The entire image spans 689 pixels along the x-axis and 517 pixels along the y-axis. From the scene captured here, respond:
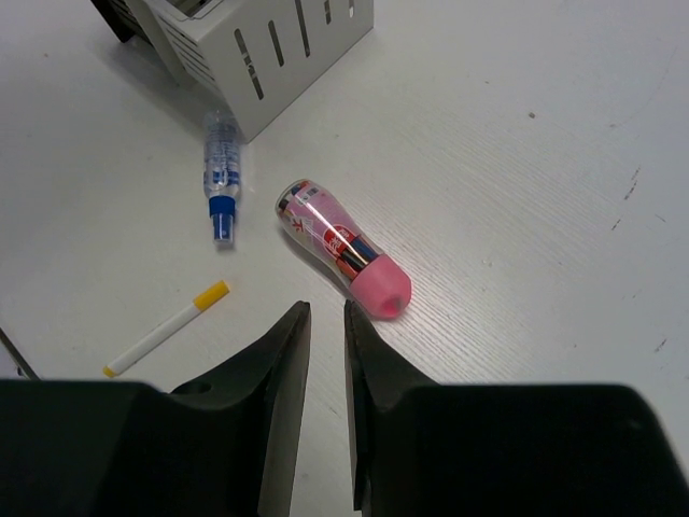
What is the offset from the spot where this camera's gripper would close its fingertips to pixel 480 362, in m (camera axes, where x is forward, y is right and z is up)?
(0.186, 0.115, -0.061)

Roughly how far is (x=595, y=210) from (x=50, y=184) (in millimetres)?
521

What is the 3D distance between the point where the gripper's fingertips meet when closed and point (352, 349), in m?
0.047

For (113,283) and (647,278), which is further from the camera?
(113,283)

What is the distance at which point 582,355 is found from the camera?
0.331 m

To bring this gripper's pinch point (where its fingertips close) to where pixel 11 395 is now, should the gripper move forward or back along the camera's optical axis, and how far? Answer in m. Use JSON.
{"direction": "back", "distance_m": 0.117}

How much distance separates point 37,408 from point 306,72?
16.78 inches

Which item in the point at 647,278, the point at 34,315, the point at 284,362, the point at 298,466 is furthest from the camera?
the point at 34,315

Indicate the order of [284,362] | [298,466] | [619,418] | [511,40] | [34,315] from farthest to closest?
[511,40]
[34,315]
[298,466]
[284,362]
[619,418]

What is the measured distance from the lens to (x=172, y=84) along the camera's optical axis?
1.464 feet

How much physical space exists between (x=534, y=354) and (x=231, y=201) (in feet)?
0.935

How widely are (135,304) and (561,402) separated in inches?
15.64

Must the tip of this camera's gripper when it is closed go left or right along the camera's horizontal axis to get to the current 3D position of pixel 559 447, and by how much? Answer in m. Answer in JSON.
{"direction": "right", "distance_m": 0.022}

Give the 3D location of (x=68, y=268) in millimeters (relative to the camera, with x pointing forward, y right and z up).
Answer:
(389, -258, -4)

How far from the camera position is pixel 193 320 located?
365mm

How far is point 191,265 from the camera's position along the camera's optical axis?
0.380 m

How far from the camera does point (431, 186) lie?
386 mm

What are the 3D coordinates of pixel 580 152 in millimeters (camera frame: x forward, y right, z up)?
(385, 217, 104)

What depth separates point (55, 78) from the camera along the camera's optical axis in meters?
0.462

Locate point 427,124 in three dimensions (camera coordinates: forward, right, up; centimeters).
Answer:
(40.6, 8.0, 13.6)

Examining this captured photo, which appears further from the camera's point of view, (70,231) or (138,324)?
(70,231)

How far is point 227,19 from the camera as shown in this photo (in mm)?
302

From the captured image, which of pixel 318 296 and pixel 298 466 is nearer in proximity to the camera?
pixel 298 466

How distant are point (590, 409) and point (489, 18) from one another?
50.6 cm

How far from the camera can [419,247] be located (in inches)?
14.53

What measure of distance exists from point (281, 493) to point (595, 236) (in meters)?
0.366

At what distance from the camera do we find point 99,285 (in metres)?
0.381
